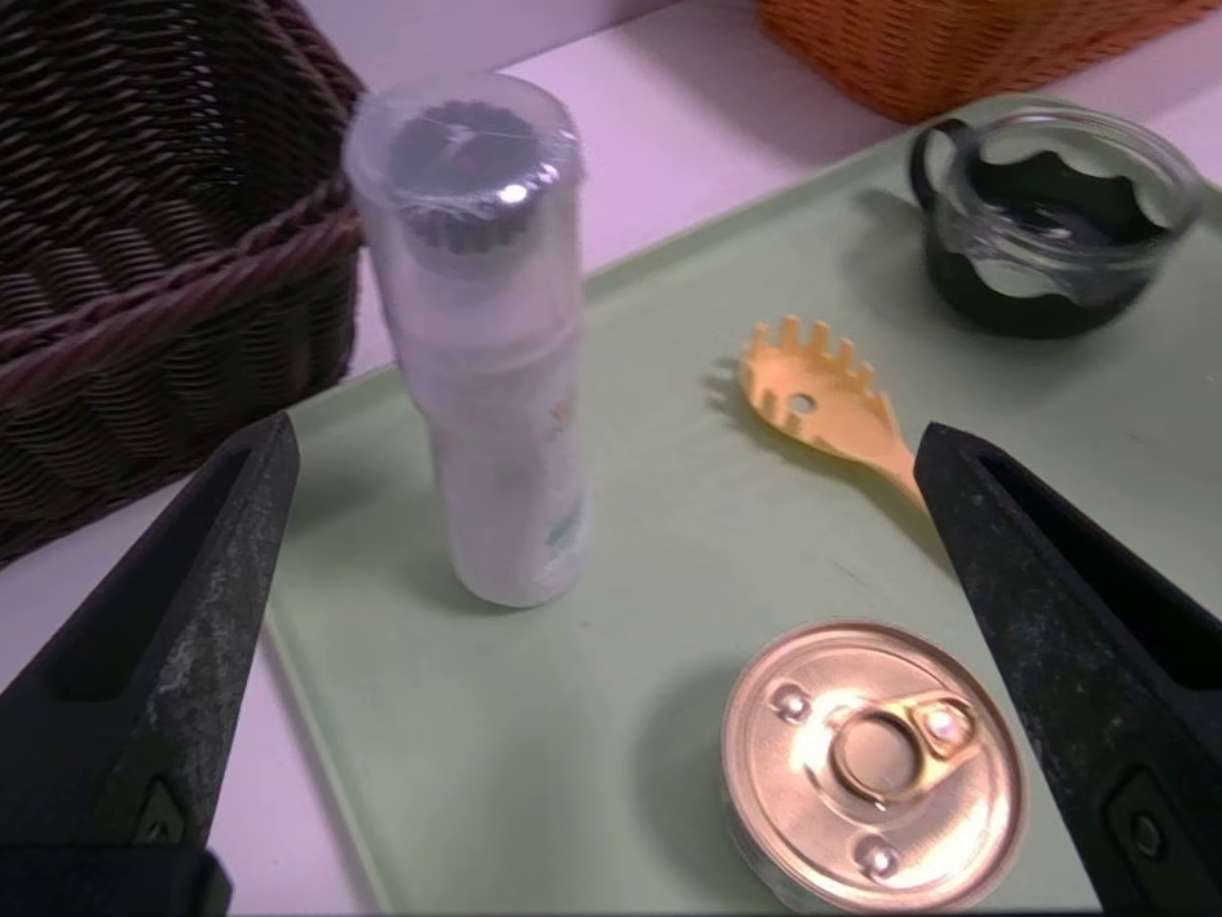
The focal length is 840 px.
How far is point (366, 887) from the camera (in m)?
0.216
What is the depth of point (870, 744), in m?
0.191
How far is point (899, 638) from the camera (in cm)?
20.4
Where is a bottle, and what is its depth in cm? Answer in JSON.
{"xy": [488, 351], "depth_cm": 15.7}
